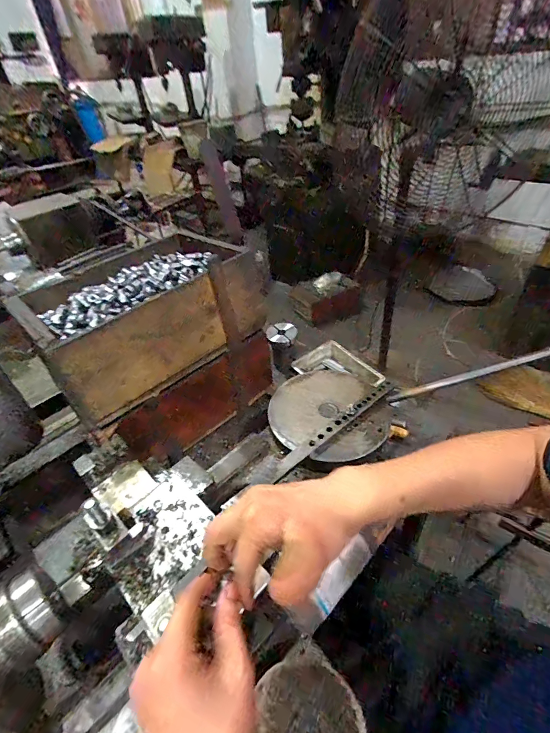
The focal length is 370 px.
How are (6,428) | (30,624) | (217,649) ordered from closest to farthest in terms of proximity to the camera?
(217,649)
(30,624)
(6,428)

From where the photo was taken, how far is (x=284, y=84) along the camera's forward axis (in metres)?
1.908

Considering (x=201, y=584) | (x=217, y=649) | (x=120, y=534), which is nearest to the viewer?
(x=217, y=649)

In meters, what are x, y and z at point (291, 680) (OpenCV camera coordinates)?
(0.014, 0.270, 0.321)

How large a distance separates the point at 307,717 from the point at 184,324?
1.586ft

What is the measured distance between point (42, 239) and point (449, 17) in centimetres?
117.4

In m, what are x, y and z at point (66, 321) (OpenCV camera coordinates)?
(-0.311, -0.067, 0.556)

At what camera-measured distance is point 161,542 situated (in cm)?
40.1

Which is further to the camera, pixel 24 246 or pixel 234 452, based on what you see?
pixel 24 246

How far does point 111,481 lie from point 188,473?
4.08 inches

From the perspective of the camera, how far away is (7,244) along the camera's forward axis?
3.522 feet

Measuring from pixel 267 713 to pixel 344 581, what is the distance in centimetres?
26.0

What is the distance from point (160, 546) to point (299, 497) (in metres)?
0.202

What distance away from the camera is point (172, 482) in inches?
18.08

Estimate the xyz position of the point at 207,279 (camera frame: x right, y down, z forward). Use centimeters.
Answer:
(-10.8, -14.0, 59.7)

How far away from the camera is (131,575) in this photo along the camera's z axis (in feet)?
1.230

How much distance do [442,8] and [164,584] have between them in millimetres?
487

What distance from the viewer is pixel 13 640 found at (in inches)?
12.11

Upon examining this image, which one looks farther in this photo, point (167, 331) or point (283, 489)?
point (167, 331)

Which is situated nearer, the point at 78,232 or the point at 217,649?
the point at 217,649

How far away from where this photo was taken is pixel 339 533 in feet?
0.881

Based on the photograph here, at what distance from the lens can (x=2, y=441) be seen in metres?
0.540

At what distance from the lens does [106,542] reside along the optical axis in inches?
14.58
